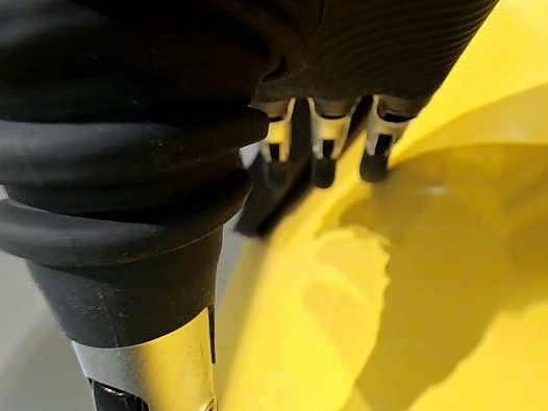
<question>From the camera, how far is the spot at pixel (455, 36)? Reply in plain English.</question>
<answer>Close to 7.0 cm.</answer>
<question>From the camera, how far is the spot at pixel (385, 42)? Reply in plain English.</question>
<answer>Close to 7.0 cm.</answer>
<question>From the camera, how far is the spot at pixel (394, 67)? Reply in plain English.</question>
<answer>Close to 7.8 cm.</answer>
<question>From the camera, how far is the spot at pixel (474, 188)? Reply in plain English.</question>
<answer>Close to 11.8 cm.</answer>
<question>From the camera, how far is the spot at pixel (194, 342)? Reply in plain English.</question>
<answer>Close to 7.8 cm.</answer>
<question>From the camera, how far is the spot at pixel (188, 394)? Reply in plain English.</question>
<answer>Close to 8.3 cm.</answer>
